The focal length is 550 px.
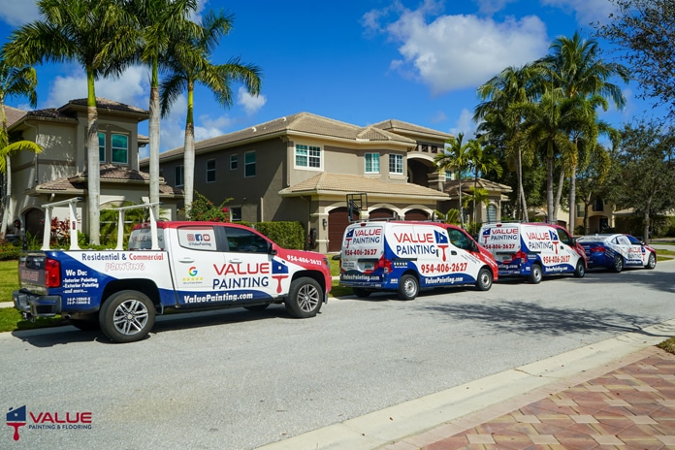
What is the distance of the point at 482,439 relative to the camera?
472 centimetres

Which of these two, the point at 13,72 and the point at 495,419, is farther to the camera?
the point at 13,72

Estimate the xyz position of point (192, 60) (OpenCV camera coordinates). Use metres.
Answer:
(-5.93, -6.72, 22.39)

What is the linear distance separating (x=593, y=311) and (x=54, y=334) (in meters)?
10.8

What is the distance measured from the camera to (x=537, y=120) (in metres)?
29.9

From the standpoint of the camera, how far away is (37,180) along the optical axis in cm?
2545

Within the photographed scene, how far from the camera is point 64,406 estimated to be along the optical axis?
5.65 metres

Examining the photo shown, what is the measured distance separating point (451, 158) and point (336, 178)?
9.52 m

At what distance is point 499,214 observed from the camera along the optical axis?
129 feet

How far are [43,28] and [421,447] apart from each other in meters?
21.7

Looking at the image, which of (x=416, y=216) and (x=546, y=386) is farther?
(x=416, y=216)

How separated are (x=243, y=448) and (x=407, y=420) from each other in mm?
1631

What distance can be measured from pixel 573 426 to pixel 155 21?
2125 cm

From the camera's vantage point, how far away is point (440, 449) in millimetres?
4545

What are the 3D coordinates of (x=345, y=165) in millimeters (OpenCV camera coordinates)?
(475, -3411, 31280)

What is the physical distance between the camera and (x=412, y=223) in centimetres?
1415

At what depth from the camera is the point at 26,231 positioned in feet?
88.0

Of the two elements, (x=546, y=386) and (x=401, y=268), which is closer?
(x=546, y=386)

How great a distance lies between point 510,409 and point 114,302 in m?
6.01

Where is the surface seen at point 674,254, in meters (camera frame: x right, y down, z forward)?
(20.47, 1.80, 33.18)

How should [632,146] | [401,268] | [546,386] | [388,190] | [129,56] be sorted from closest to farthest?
[546,386] → [401,268] → [129,56] → [388,190] → [632,146]

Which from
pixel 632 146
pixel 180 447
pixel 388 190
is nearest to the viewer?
pixel 180 447

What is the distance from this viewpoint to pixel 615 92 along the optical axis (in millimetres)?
32437
